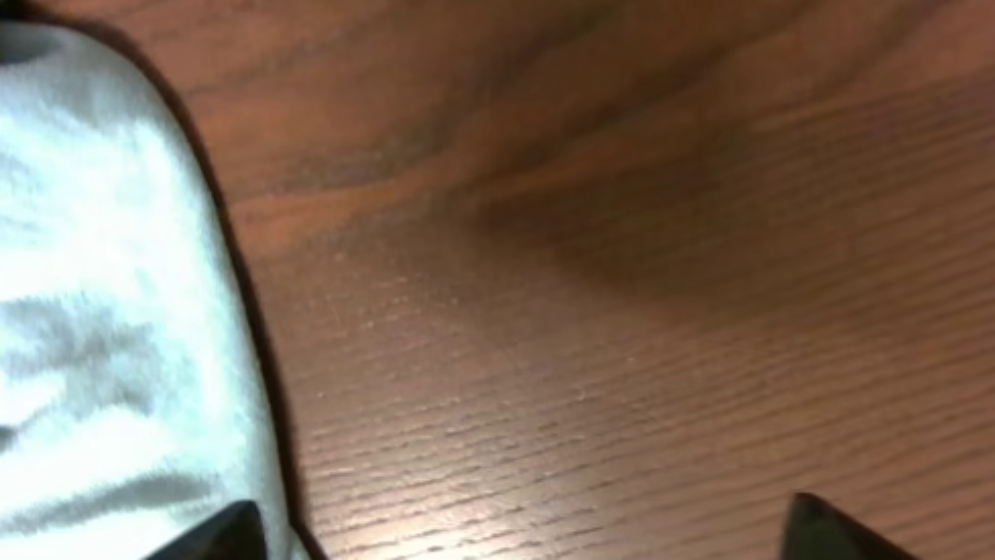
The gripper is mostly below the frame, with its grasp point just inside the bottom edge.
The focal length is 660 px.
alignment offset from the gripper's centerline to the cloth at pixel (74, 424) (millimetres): left by 122, down by 31
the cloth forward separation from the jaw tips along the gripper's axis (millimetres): 77
